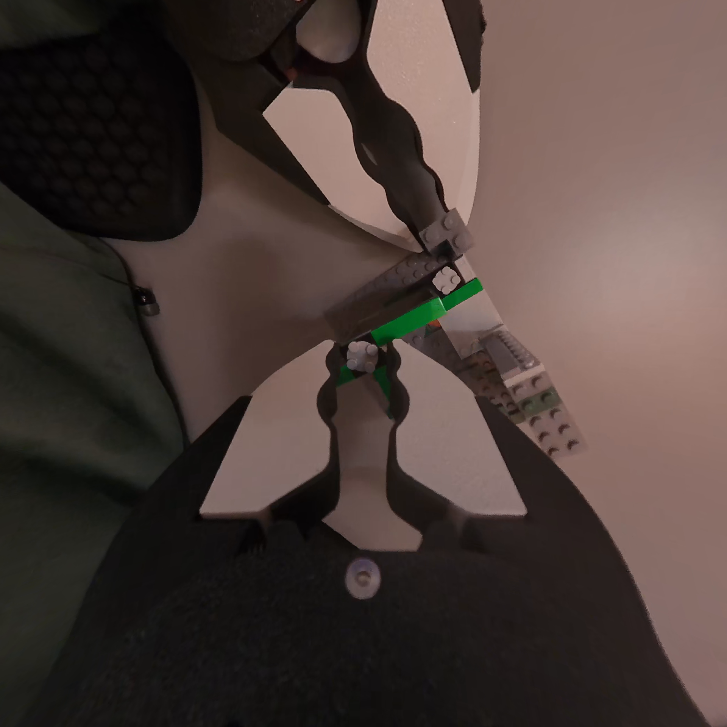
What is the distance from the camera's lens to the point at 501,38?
15.2cm

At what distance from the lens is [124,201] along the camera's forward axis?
0.669 ft

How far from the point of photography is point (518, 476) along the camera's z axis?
7.0cm

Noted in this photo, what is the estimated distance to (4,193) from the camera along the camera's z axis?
0.178 meters

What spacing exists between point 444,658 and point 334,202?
0.152 metres

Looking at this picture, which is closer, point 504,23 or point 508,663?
point 508,663

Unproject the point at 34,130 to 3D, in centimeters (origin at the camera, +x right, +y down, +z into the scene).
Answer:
(-21.6, -15.3, 20.0)

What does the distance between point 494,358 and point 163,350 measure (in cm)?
25.6

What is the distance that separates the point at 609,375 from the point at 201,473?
0.728 feet

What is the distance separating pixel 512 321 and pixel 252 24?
17.8 cm

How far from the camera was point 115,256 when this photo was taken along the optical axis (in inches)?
8.89

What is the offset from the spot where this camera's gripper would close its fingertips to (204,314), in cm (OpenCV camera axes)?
(-12.4, -3.0, 9.4)

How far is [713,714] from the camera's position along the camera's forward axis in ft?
0.792

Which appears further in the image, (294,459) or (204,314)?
(204,314)

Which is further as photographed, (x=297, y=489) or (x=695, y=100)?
(x=695, y=100)

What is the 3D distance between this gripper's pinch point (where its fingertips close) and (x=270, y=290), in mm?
110

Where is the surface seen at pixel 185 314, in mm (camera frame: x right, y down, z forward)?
(-141, -39, 242)

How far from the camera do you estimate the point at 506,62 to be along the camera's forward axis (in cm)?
15.4

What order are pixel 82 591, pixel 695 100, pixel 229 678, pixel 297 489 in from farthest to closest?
pixel 82 591, pixel 695 100, pixel 297 489, pixel 229 678

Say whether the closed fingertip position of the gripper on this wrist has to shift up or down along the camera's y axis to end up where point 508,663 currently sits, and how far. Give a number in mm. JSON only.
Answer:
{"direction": "down", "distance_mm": 49}

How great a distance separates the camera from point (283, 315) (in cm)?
22.4

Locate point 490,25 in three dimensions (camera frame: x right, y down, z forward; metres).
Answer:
(0.063, -0.168, 0.152)

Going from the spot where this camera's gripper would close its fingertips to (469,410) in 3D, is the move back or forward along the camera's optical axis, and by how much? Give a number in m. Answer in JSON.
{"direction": "back", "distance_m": 0.055}

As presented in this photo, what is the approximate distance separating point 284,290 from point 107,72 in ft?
0.517

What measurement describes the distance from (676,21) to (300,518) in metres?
0.254

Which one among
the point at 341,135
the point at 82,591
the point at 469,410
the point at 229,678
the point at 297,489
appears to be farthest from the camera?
the point at 82,591

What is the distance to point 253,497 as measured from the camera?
0.065 meters
